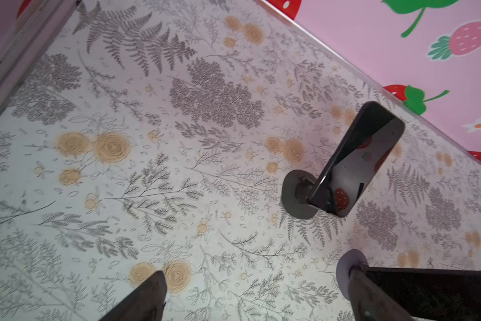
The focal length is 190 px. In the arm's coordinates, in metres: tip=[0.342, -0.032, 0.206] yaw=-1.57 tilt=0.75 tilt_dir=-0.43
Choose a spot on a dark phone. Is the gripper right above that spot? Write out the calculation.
Dark phone: pixel (460, 297)
Where the gripper would land: (212, 236)
Gap right in the picture: about 0.272 m
Gap up in the picture: about -0.061 m
Picture right, in the arm's axes = (cos(yaw), sin(yaw)) = (cos(-1.57), sin(-1.57)) = (0.001, -1.000)
Picture up, in the arm's axes = (-sin(yaw), cos(yaw)) = (1.000, 0.001)
Move = gap right * picture right + gap up * picture up = 0.272 * (0.001, -1.000) + (-0.061) * (1.000, 0.001) = (-0.061, -0.272) m
Goal = tip + move = (0.342, -0.032) + (-0.061, -0.272) = (0.281, -0.304) m
Distance to move = sqrt((-0.061)^2 + (-0.272)^2) = 0.279 m
Lined up (within 0.02 m)? 0.279 >= 0.02, so no
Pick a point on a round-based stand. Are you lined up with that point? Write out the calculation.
Round-based stand: pixel (298, 183)
Where the gripper would land: (212, 236)
Gap right in the picture: about 0.144 m
Gap up in the picture: about 0.078 m
Picture right, in the arm's axes = (cos(yaw), sin(yaw)) = (cos(-1.57), sin(-1.57)) = (0.001, -1.000)
Picture up, in the arm's axes = (-sin(yaw), cos(yaw)) = (1.000, 0.001)
Move = gap right * picture right + gap up * picture up = 0.144 * (0.001, -1.000) + 0.078 * (1.000, 0.001) = (0.078, -0.144) m
Goal = tip + move = (0.342, -0.032) + (0.078, -0.144) = (0.420, -0.176) m
Distance to move = sqrt(0.078^2 + (-0.144)^2) = 0.164 m
Lined up (within 0.02 m)? 0.164 >= 0.02, so no
